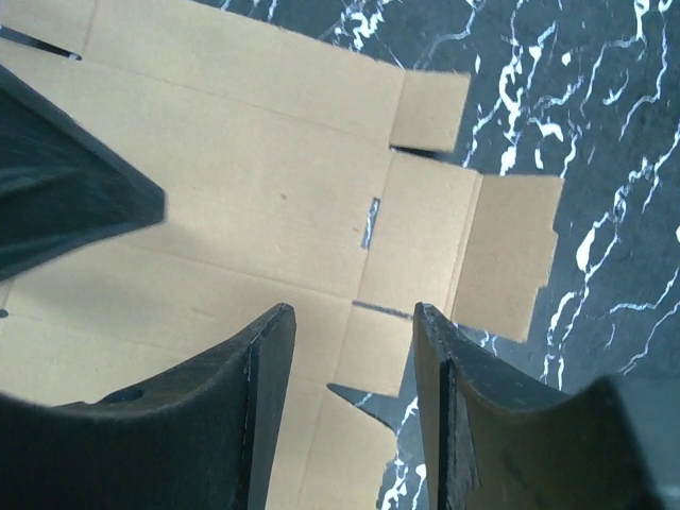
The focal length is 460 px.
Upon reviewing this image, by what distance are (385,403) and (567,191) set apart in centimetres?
17.1

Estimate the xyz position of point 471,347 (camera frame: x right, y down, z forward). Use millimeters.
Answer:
(29, 21, 100)

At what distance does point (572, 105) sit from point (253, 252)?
21.6 centimetres

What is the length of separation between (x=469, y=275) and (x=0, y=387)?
0.257 meters

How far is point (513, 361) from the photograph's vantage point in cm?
27.0

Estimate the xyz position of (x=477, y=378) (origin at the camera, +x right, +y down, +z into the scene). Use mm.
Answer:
(25, 22, 80)

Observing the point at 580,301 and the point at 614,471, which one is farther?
the point at 580,301

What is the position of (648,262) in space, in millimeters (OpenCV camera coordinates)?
(198, 5, 279)

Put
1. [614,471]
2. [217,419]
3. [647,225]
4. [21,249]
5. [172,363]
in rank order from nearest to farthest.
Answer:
1. [614,471]
2. [217,419]
3. [21,249]
4. [172,363]
5. [647,225]

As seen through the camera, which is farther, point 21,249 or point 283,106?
point 283,106

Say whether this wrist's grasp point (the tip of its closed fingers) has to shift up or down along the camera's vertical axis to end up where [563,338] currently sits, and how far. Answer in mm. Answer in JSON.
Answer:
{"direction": "down", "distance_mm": 32}

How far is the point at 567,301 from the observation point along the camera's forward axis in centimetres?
27.4

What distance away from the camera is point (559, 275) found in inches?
10.82

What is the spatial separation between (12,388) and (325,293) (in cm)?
16.9

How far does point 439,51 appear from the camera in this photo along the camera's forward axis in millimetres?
275

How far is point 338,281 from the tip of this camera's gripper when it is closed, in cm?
11.5

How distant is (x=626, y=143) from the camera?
28.1 centimetres

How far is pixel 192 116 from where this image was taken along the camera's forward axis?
26.2cm

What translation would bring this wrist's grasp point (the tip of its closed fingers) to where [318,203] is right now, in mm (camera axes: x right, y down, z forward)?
(-16, -48, 116)

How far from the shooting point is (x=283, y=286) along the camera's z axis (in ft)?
0.858

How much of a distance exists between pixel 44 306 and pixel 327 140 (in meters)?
0.176

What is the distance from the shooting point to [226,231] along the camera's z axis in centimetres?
26.1

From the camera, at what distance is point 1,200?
0.123 meters

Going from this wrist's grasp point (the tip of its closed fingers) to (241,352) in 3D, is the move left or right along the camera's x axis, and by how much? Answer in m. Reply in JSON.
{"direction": "left", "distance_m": 0.025}

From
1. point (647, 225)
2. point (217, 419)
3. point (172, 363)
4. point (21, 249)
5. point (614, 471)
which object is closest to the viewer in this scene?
point (614, 471)

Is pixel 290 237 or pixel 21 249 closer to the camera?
pixel 21 249

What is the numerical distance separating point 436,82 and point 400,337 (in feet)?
0.503
